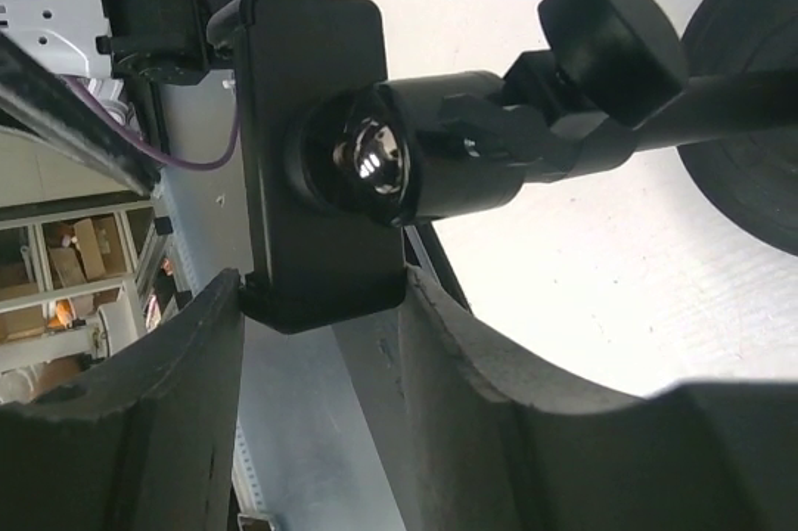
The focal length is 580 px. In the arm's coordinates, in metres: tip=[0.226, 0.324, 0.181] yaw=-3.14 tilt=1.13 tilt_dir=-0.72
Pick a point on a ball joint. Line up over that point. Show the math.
Ball joint: at (363, 165)
Spot straight below the gripper: (674, 200)
Error right in the image ≈ 0.031 m (measured parallel to the ground, though from here the point appears left of the landing spot)
Error up in the image ≈ 0.035 m
Image right, in the arm's axes = (cos(yaw), sin(yaw)) = (cos(-3.14), sin(-3.14)) = (-1.000, -0.002)
Image up, in the arm's axes = (-sin(yaw), cos(yaw)) = (0.002, -1.000)
Move = error right × image right + error up × image up = 0.031 × (-1.000, -0.002) + 0.035 × (0.002, -1.000) = (-0.031, -0.035) m
Goal = tip + move = (0.226, 0.324) + (-0.031, -0.035) = (0.195, 0.289) m
Length of the move = √((-0.031)² + (-0.035)²) = 0.047 m
Lined up before the move (within 0.02 m)? 0.047 ≥ 0.02, so no
